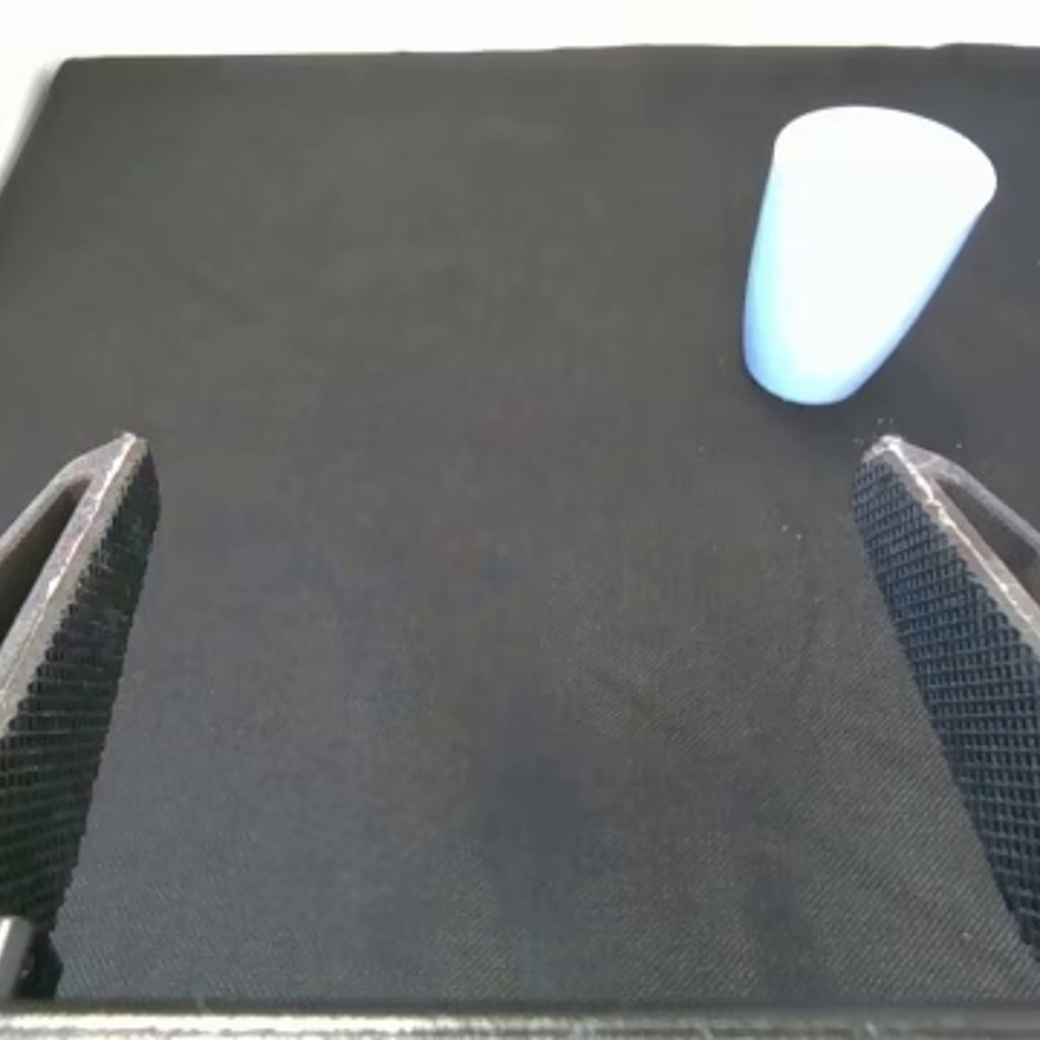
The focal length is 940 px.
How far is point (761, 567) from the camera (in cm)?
36.3
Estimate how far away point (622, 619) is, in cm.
35.1
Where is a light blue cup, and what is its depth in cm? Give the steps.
Pixel: (862, 232)
Edges: (763, 201), (926, 299)
Apparent size = √((926 - 763)² + (299 - 201)²) = 190 px
True size ≈ 7.3 cm
Depth = focal length × true size / apparent size = 940 × 7.3 / 190 = 36.1 cm
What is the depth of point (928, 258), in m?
0.34
